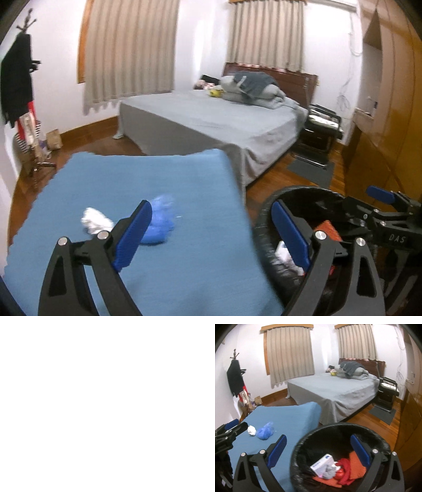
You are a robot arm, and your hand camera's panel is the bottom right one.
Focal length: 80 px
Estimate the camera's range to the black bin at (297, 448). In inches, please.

Approximately 9.7 inches

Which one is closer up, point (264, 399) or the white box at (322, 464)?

The white box at (322, 464)

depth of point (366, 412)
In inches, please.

Approximately 47.7 inches

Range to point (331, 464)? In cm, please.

Approximately 29.2 centimetres

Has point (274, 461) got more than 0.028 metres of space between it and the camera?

Yes

